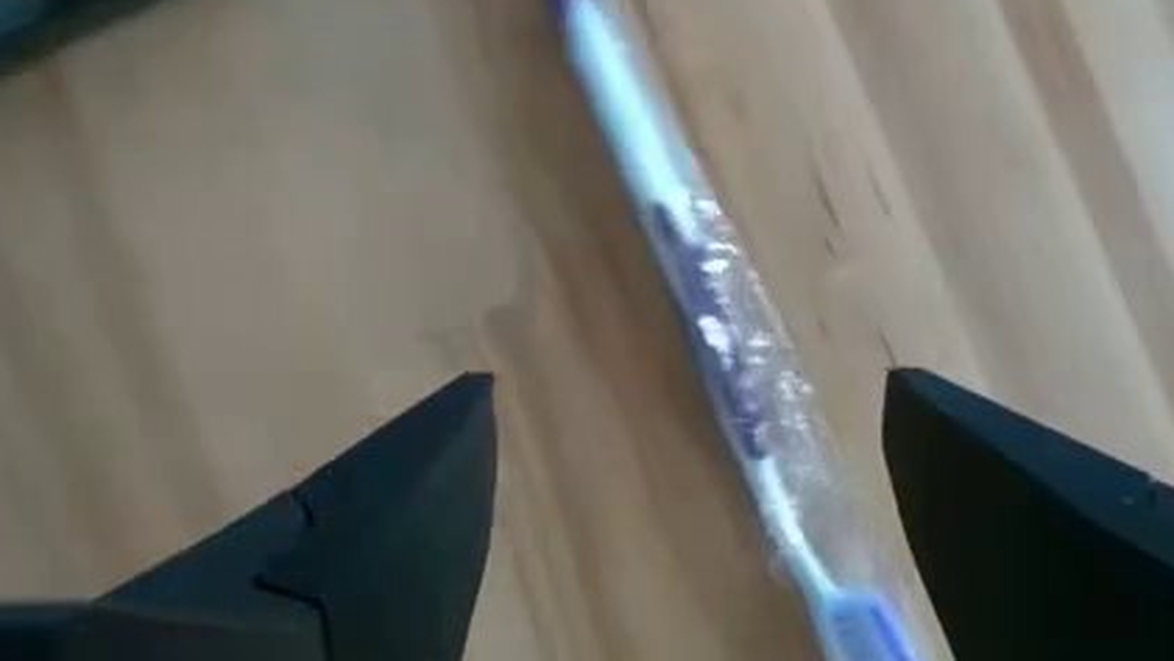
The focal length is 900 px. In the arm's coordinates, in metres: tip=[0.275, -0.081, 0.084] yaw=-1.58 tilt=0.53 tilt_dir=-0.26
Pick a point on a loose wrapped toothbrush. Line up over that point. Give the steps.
Loose wrapped toothbrush: pixel (715, 333)
Where the gripper would land: (606, 393)
Gap right in the image ≈ 0.024 m
Gap up in the image ≈ 0.013 m
Image right, in the arm's axes = (cos(yaw), sin(yaw)) = (cos(-1.58), sin(-1.58)) = (-0.009, -1.000)
Image up, in the arm's axes = (-sin(yaw), cos(yaw)) = (1.000, -0.009)
Move = gap right × image right + gap up × image up = 0.024 × (-0.009, -1.000) + 0.013 × (1.000, -0.009) = (0.013, -0.024) m
Target = tip + move = (0.275, -0.081) + (0.013, -0.024) = (0.288, -0.105) m
Distance to move = √(0.013² + (-0.024)²) = 0.027 m
Lined up before moving (within 0.02 m)? 0.027 ≥ 0.02, so no
